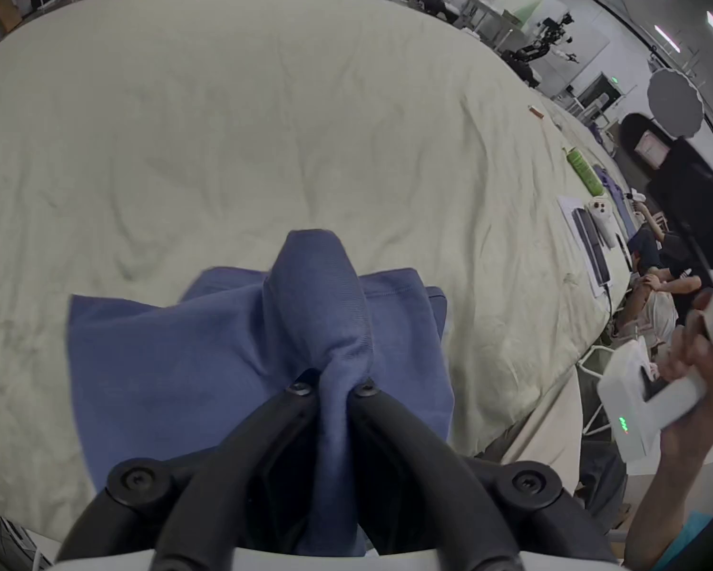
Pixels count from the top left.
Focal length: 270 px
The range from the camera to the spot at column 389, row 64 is 35.9 cm.
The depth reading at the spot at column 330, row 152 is 24.9 cm.
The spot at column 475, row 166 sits 34.0 cm from the camera.
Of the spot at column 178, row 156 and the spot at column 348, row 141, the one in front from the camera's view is the spot at column 178, row 156.
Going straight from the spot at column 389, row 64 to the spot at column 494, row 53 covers 96.1 cm.
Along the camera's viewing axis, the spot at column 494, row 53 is 79.6 cm out.
